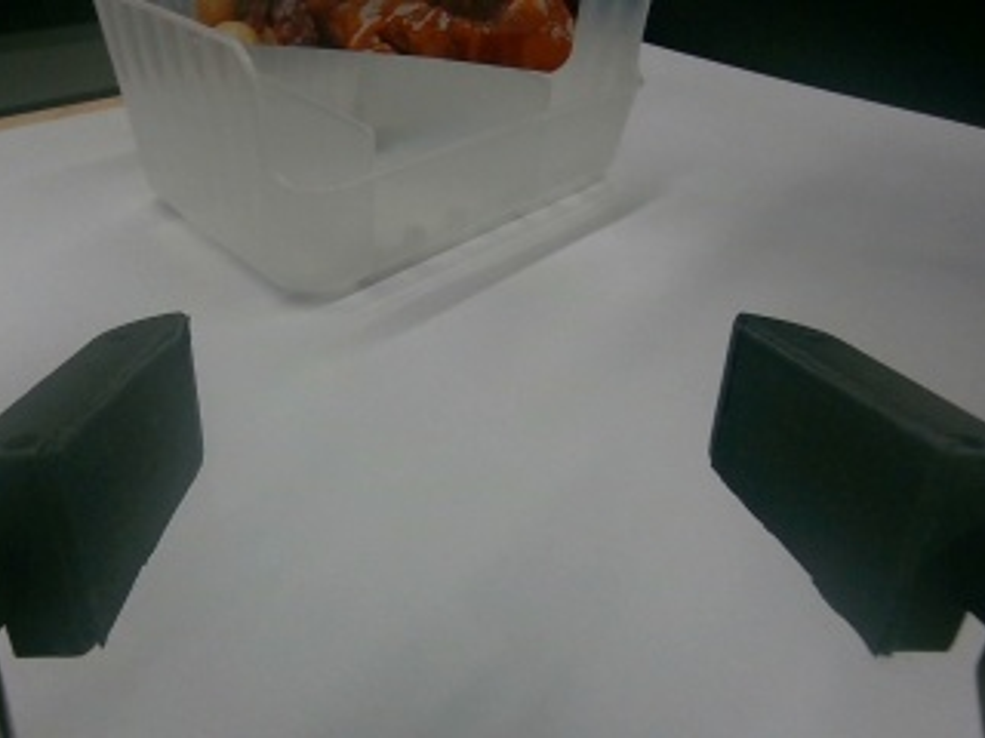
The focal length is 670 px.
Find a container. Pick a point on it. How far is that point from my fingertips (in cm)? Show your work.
Where the fingertips would meet: at (445, 340), depth ~ 10.8 cm
Container: at (377, 186), depth ~ 23.9 cm
Forward = object depth - fingertip depth = 23.9 - 10.8 = 13.1 cm
Right of the fingertips ~ -1.9 cm
Down from the fingertips ~ -6.1 cm
Total distance = sqrt(forward**2 + right**2 + down**2) = sqrt(13.1**2 + (-1.9)**2 + (-6.1)**2) = 14.6 cm
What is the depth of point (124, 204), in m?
0.315
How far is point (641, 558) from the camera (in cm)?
17.8
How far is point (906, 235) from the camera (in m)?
0.345
